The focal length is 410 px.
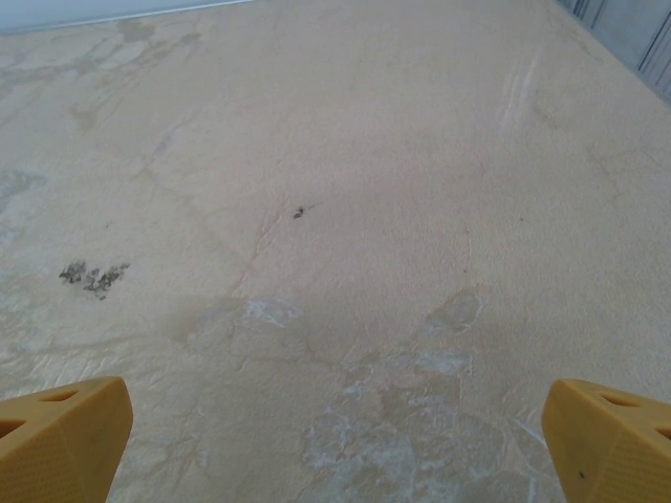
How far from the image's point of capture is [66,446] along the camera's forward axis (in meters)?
0.074

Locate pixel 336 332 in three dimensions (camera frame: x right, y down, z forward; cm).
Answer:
(0.1, 3.4, 16.6)

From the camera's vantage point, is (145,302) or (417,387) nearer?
(417,387)

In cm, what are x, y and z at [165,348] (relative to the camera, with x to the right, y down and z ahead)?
(-6.8, 4.0, 16.6)

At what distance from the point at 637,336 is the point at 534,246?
52 mm

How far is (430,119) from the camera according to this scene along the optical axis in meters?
0.244

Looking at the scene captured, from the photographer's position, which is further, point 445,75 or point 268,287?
point 445,75

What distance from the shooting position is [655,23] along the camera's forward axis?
0.316m

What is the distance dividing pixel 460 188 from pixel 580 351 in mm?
93

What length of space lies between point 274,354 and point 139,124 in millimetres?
182

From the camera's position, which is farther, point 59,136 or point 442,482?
point 59,136

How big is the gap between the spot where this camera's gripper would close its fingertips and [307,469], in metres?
0.059

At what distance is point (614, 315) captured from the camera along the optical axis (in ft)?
0.535

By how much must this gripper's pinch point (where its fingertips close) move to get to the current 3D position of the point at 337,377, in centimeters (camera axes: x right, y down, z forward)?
(0.1, 1.4, 6.1)

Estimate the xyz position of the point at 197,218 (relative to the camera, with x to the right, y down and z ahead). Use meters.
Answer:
(-0.068, -0.015, 0.207)

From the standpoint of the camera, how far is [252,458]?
0.458ft

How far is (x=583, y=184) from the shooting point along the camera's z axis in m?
0.206

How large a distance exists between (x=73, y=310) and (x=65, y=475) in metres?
0.124

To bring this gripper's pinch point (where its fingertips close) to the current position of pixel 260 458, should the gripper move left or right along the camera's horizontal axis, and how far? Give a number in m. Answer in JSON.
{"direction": "left", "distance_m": 0.025}

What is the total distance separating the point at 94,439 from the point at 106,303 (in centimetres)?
11.1

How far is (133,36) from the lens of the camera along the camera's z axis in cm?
32.9

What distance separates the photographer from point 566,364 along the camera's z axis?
15.3cm

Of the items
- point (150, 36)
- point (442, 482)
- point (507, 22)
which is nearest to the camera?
point (442, 482)

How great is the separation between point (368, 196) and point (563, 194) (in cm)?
9.6

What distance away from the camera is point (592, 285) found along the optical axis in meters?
0.172

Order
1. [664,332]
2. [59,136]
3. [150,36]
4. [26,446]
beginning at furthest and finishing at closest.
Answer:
[150,36], [59,136], [664,332], [26,446]

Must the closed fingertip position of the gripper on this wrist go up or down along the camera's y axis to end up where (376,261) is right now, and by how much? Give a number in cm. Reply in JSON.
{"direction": "up", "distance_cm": 2.8}
